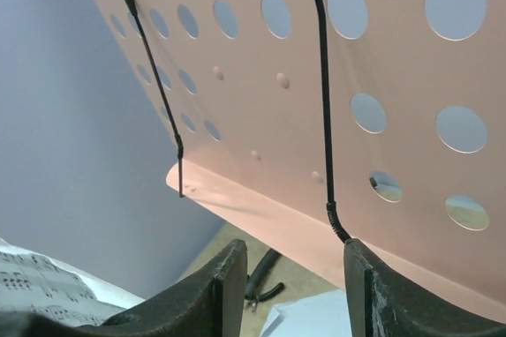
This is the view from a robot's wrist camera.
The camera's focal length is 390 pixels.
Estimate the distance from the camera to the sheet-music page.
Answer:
Approx. 22.7 cm
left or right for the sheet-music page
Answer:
Left
